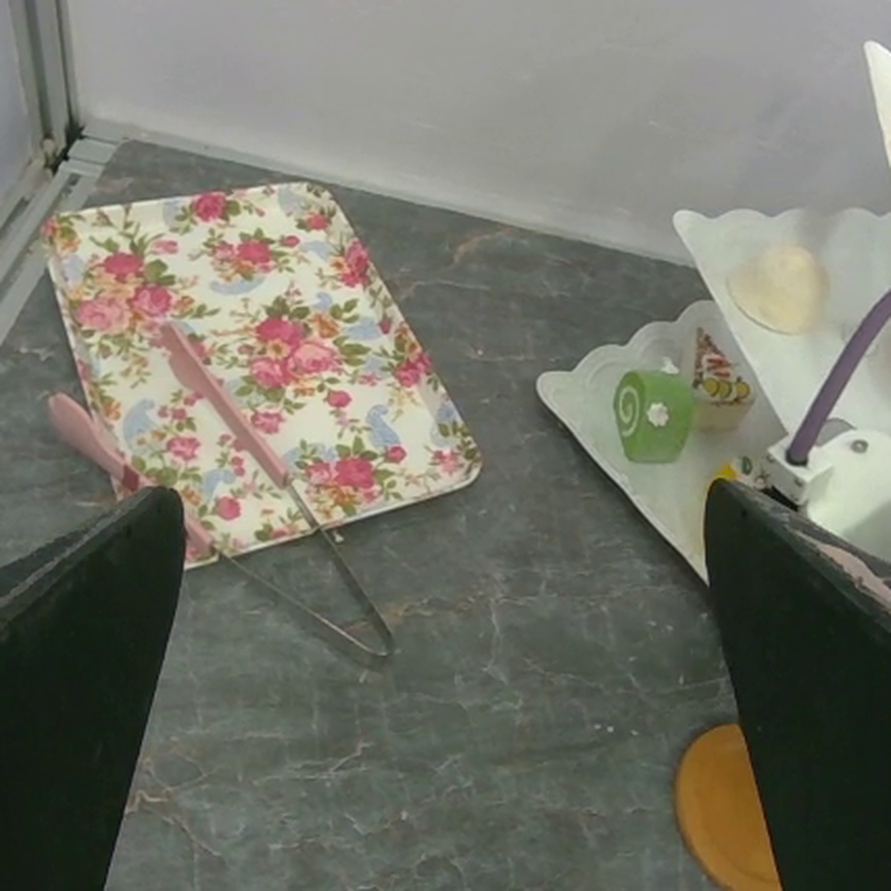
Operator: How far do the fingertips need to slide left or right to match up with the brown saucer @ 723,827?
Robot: 14.1 centimetres to the right.
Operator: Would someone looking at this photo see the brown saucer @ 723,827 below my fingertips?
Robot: Yes.
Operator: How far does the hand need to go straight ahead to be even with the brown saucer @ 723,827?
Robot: 3.9 centimetres in the pointing direction.
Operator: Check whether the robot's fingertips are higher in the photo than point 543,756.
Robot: Yes.
